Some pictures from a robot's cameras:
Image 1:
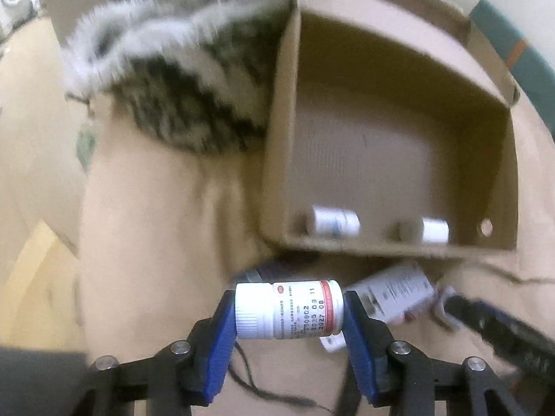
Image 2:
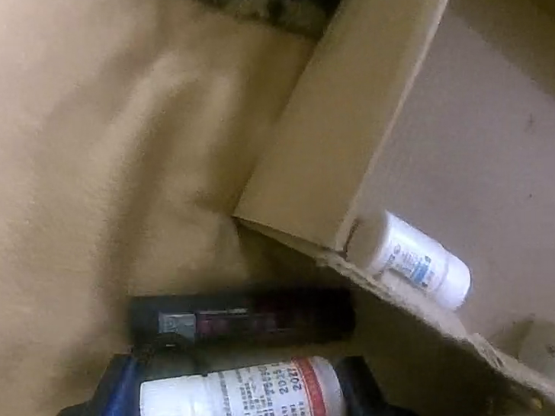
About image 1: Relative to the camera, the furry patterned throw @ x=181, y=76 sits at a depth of 20.6 cm.
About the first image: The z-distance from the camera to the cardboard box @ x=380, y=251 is 18.3 cm.
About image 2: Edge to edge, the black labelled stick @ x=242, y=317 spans 2.0 cm.
